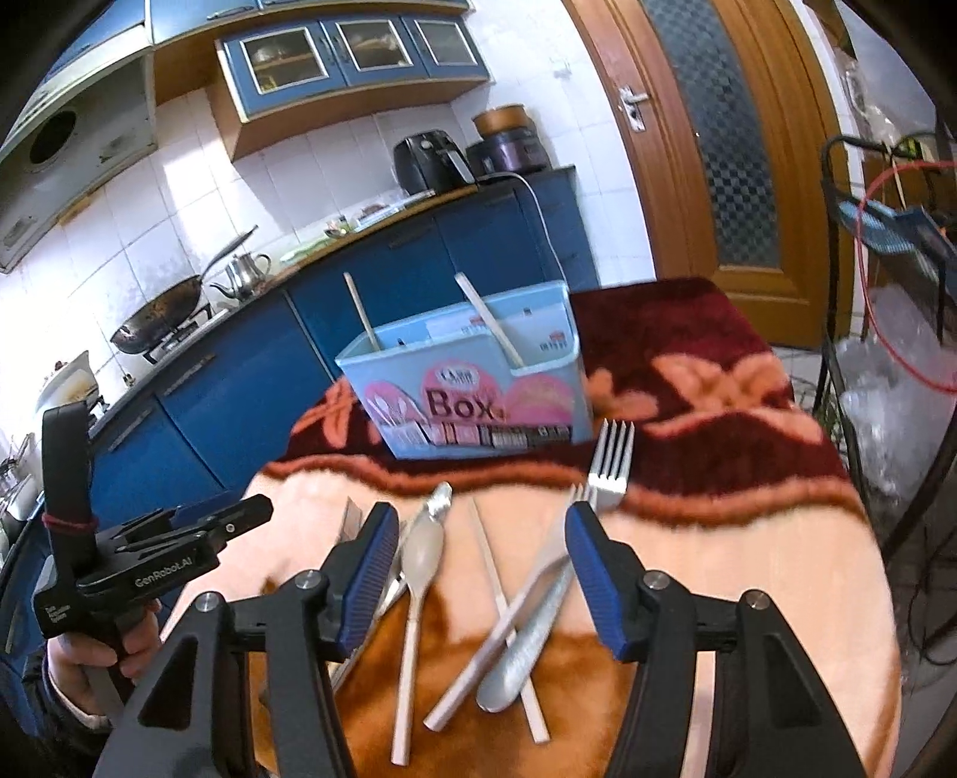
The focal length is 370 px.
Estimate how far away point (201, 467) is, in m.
0.65
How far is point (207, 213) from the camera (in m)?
0.85
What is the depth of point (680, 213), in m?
1.03
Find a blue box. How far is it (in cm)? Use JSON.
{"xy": [443, 392], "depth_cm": 27.0}
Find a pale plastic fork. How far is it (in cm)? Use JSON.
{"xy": [553, 552], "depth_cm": 20.1}
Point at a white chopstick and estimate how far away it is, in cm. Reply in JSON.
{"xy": [530, 701], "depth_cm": 13.0}
